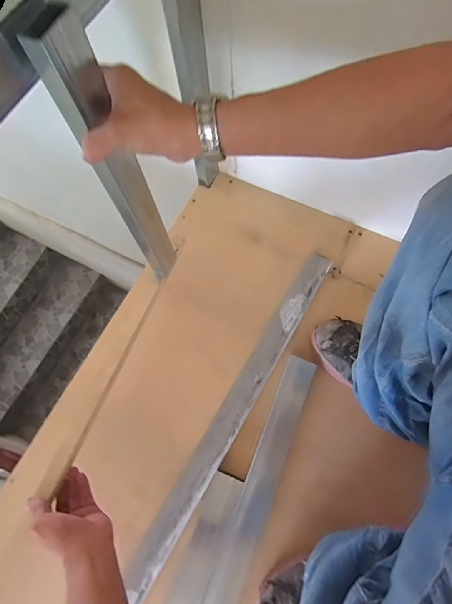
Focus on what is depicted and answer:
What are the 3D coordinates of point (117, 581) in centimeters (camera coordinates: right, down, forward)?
(-12.5, 32.2, 36.4)

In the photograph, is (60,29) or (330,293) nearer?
(60,29)

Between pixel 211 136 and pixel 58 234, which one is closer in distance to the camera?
pixel 211 136

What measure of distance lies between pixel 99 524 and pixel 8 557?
2.287 ft

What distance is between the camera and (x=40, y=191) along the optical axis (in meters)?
1.87

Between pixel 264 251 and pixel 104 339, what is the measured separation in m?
0.37

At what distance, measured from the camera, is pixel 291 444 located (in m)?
0.59

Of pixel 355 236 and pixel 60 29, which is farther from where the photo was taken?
pixel 355 236

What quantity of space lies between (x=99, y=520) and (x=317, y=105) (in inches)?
22.03

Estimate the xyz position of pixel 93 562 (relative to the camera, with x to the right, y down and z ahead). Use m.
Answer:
(-0.154, 0.302, 0.368)

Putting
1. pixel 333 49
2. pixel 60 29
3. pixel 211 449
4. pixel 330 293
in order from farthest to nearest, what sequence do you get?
pixel 330 293 → pixel 211 449 → pixel 333 49 → pixel 60 29

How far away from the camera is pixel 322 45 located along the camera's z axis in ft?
1.42

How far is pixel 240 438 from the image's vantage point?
22.46 inches

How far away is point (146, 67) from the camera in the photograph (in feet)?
1.99

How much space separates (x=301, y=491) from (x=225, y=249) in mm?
483

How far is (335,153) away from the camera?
0.33 meters

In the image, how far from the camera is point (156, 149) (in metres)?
0.33

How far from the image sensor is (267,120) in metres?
0.32

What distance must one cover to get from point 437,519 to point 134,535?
17.88 inches

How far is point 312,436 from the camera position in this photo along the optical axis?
0.58m

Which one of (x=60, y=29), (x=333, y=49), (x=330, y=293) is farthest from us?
(x=330, y=293)

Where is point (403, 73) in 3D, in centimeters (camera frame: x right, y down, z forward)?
(14.0, -17.9, 26.3)

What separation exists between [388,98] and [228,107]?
14.4 cm
